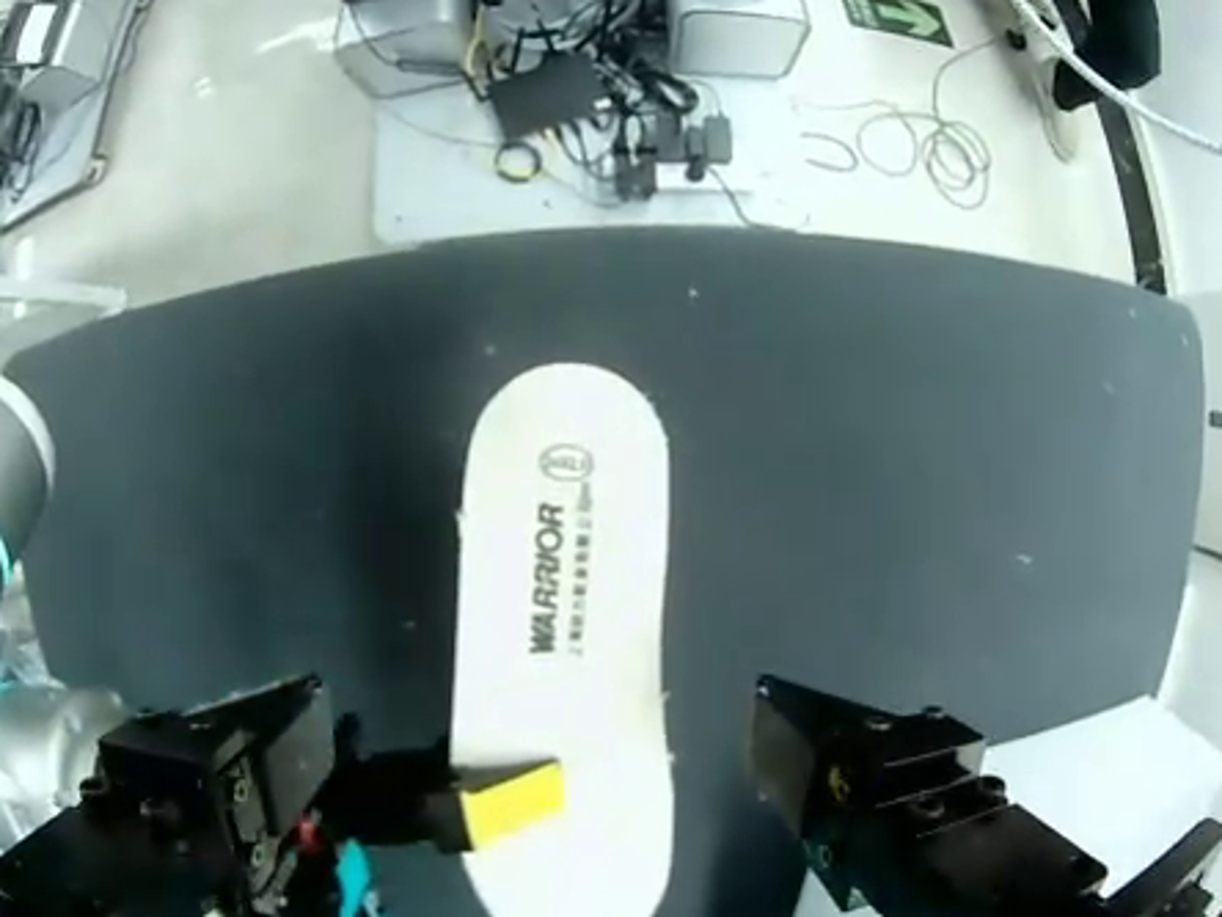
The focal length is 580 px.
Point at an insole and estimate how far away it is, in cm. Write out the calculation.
Position in the image: (565, 464)
Endpoints: (459, 662), (660, 659)
Span in the image = √((660 - 459)² + (662 - 659)²) = 201 px
Physical span ≈ 6.8 cm
Distance = focal length × physical span / span in the image = 580 × 6.8 / 201 = 19.6 cm
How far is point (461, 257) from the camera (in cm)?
33.5
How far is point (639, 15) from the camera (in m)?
0.766
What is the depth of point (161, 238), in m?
1.145
